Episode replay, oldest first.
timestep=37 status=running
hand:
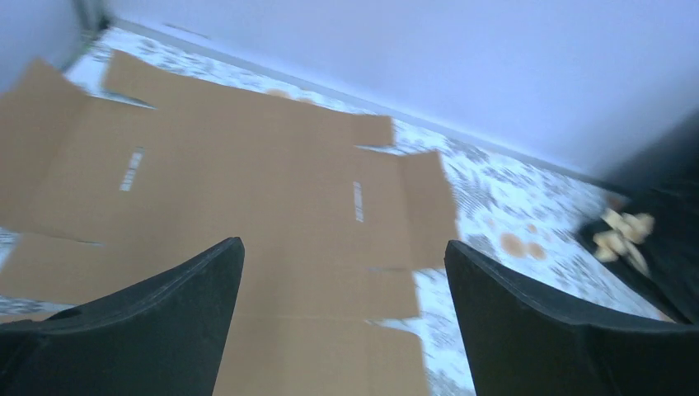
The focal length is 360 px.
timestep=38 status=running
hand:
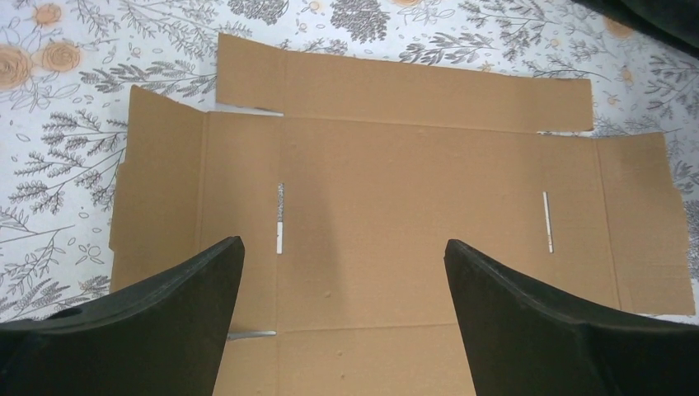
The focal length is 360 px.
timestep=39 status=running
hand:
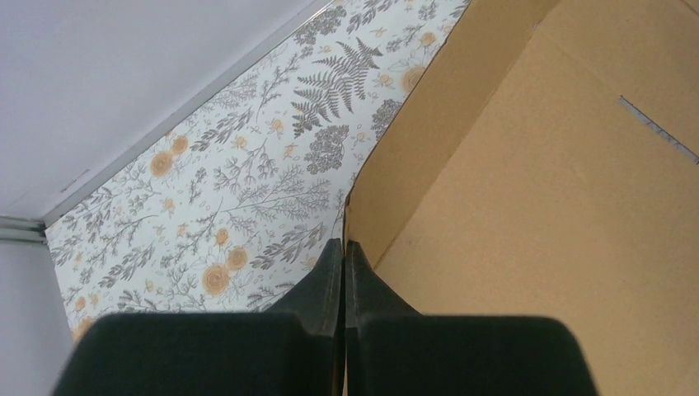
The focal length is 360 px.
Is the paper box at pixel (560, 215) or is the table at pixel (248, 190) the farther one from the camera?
The more distant is the table.
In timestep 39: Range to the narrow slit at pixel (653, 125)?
That's 194 millimetres.
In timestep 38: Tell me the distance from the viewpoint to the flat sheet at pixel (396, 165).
The depth is 323 millimetres.
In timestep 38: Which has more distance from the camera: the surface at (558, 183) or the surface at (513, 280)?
Farther: the surface at (558, 183)
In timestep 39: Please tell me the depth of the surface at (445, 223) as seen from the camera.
I'd say 180 millimetres.
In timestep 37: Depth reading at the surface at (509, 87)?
The depth is 544 millimetres.
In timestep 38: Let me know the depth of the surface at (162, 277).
The surface at (162, 277) sits about 99 millimetres away.
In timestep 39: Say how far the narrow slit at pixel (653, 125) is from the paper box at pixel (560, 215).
Somewhere around 74 millimetres.
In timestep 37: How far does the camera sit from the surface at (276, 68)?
539 millimetres.
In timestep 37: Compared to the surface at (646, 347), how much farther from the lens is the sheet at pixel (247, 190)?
Around 354 millimetres deeper.
